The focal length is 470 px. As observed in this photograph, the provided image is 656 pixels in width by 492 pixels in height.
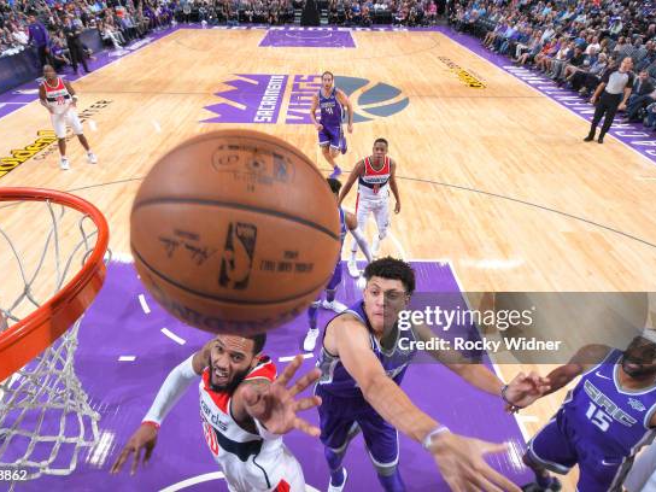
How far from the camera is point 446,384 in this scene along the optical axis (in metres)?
3.84

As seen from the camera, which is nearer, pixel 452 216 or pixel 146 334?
pixel 146 334

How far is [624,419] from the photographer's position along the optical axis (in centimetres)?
234

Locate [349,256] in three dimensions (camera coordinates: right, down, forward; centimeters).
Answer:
(25, 12, 553)

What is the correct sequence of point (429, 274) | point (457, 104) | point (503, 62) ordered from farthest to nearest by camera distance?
point (503, 62), point (457, 104), point (429, 274)

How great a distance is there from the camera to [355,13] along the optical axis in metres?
22.4

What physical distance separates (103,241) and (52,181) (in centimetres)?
538

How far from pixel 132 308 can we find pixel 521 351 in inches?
144

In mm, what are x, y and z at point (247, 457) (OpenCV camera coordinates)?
(-385, 1013, 2236)

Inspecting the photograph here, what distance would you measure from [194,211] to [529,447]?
259 cm

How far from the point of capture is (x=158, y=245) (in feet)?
4.93

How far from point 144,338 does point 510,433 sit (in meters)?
3.13

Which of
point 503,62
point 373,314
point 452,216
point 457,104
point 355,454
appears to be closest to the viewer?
point 373,314

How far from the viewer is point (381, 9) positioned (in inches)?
903

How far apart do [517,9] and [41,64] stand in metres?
17.5

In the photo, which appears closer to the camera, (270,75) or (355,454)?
(355,454)

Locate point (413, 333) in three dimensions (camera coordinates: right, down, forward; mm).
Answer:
(465, 479, 2582)

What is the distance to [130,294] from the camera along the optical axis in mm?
4701

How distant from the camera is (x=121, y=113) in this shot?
10.1 meters

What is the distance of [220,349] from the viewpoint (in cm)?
218

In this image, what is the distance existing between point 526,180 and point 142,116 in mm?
7743

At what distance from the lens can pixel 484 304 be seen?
4.71 metres

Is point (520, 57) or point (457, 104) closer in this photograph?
point (457, 104)
